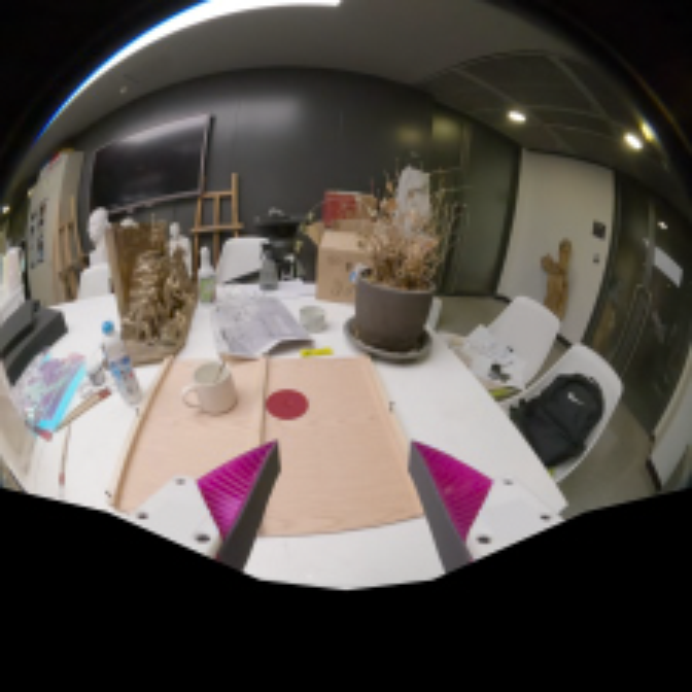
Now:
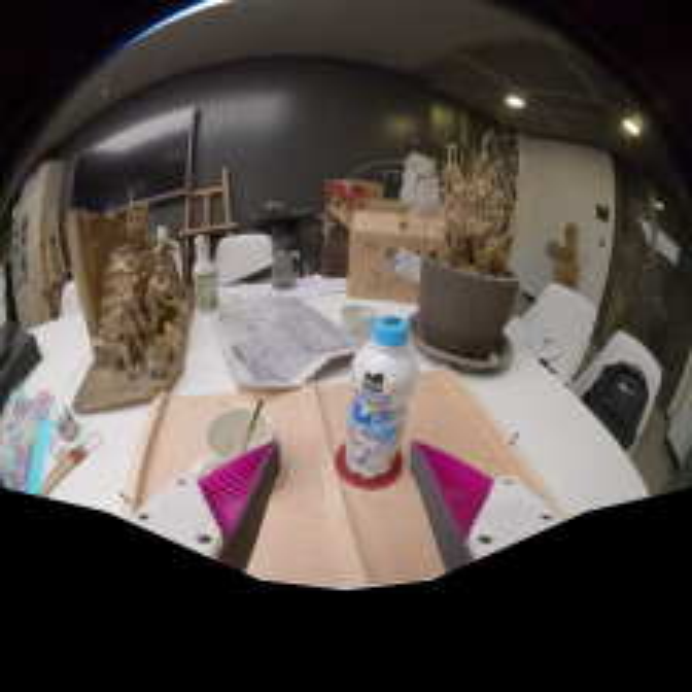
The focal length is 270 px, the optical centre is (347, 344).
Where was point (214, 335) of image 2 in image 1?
[210, 321]
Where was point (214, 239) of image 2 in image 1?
[222, 237]
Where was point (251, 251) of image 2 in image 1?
[251, 253]
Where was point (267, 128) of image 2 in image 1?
[274, 137]
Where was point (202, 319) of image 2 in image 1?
[202, 310]
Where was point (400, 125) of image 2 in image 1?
[402, 135]
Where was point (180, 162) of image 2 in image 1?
[195, 162]
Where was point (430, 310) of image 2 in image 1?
[359, 313]
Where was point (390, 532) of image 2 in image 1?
[285, 444]
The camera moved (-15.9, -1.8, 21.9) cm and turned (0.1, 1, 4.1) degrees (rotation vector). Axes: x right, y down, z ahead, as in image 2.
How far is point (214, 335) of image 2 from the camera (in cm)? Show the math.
In image 1: (210, 321)
Lens distortion: too large to triangulate
Depth by eye ~ 61.0 cm
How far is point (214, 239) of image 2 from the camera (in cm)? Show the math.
In image 1: (222, 237)
Lens distortion: too large to triangulate
Depth by eye ~ 204.1 cm
